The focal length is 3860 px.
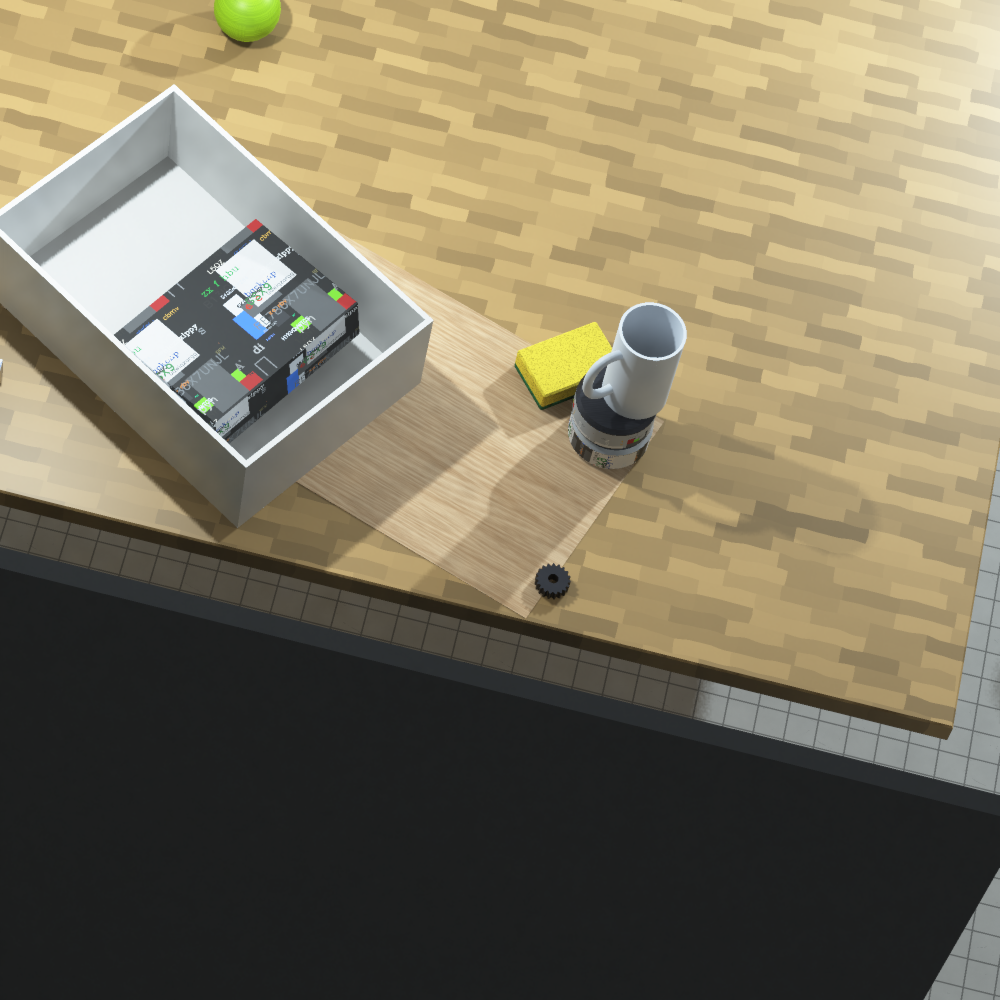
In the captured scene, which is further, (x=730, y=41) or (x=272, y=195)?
(x=730, y=41)

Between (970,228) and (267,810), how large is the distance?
1080 mm

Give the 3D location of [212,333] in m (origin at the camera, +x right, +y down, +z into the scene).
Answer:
(-0.288, -0.167, 3.869)

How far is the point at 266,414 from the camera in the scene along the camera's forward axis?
3925mm

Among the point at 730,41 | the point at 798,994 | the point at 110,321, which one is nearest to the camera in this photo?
the point at 798,994

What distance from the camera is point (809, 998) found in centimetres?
371.3

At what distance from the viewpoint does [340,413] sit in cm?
385.2

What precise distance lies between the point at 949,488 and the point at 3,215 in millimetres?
1009

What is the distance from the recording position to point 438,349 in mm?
3994

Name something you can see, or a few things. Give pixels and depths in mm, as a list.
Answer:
- mug (640,361): 3808 mm
- gear (549,586): 3857 mm

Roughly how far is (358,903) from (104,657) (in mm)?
463

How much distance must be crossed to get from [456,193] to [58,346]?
18.63 inches

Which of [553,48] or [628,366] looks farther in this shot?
[553,48]

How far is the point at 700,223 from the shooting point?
411.7cm

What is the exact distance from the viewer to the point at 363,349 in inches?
156.65

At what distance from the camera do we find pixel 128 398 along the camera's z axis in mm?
3862

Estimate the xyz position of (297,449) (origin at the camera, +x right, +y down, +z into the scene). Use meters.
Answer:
(-0.201, -0.050, 3.830)

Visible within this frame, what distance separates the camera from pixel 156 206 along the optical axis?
4.034 meters
